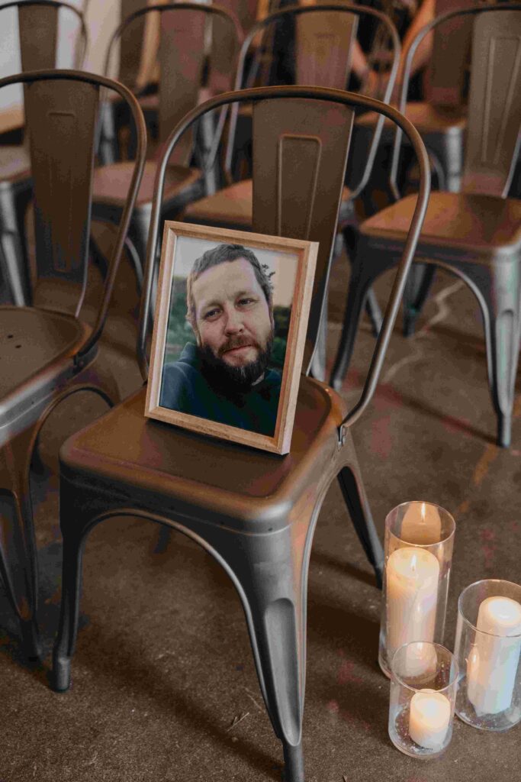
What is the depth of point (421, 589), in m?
1.090
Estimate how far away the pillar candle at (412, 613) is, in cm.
107.3
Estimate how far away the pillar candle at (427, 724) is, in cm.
100.2
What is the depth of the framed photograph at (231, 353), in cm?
97.3
